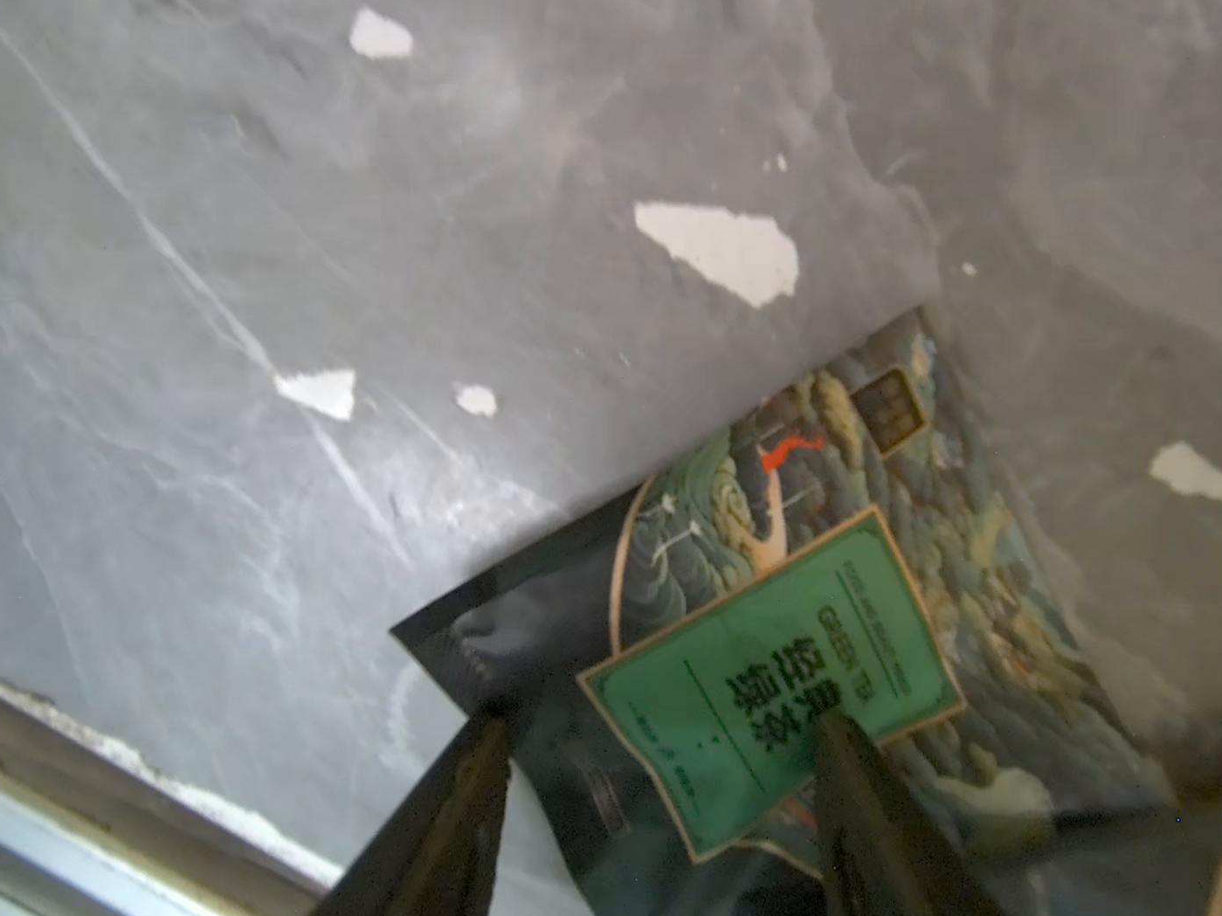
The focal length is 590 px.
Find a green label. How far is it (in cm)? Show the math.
Pixel: (714, 696)
Endpoints: (644, 765), (922, 607)
Size in the image = √((922 - 644)² + (765 - 607)²) = 320 px
Real size ≈ 4.9 cm
Depth = focal length · real size / size in the image = 590 · 4.9 / 320 = 9.0 cm
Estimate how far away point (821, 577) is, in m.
0.090
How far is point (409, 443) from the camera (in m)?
0.101
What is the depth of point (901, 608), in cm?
9.1
